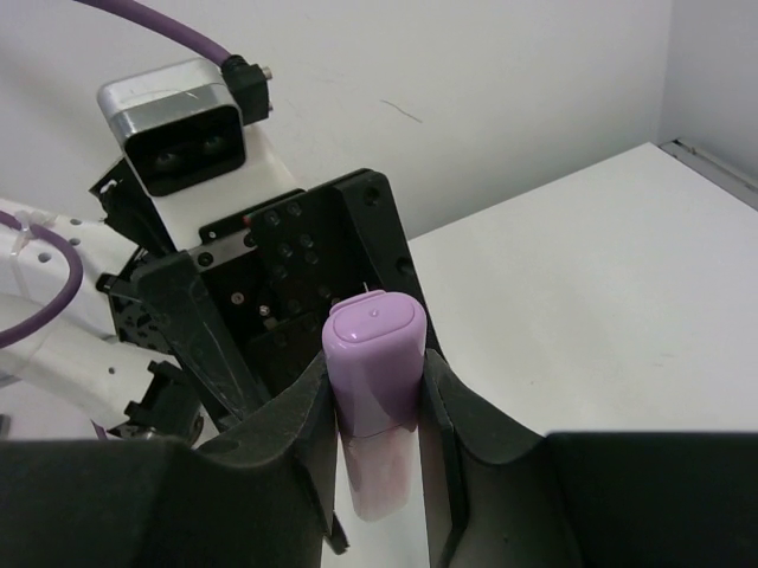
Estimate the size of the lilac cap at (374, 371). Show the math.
True size ~ 3.7 cm
Opposite edges: (374, 291), (374, 433)
Size in pixels = 433 - 291 = 142 px
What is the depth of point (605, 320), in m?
0.541
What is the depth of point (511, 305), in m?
0.597
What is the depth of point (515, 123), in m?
0.767
